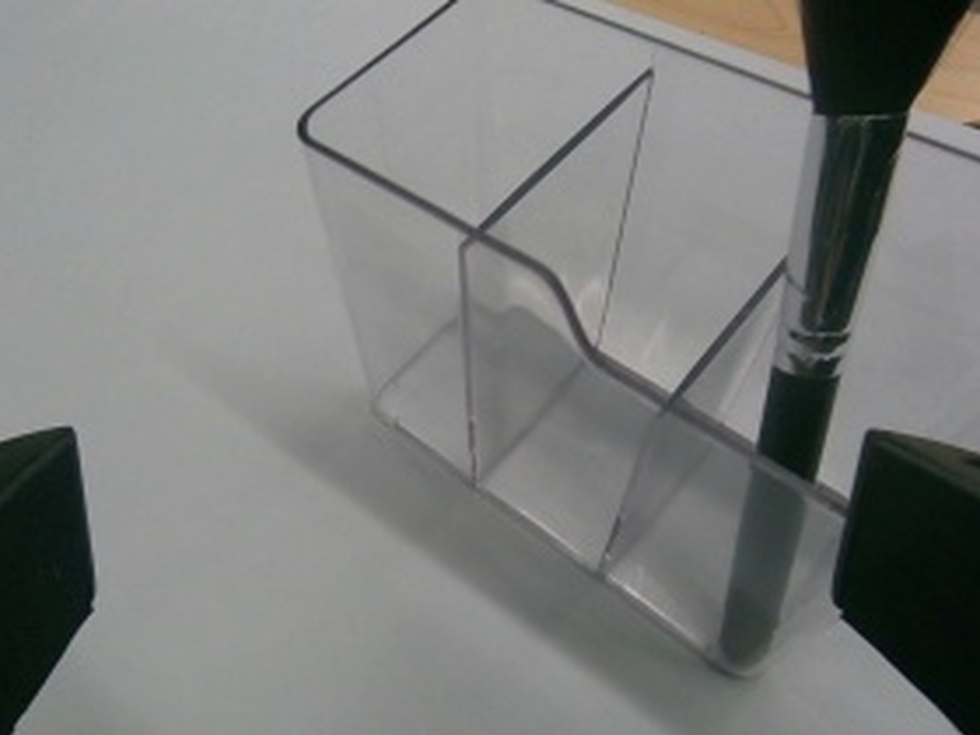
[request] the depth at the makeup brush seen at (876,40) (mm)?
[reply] It's about 112mm away.
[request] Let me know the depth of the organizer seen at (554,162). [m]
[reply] Roughly 0.140m.
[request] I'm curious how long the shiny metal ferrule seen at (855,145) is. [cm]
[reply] It measures roughly 4.5cm.
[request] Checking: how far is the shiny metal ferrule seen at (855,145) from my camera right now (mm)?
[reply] Depth: 121mm.
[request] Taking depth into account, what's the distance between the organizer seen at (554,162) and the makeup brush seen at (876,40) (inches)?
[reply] I get 2.0in.
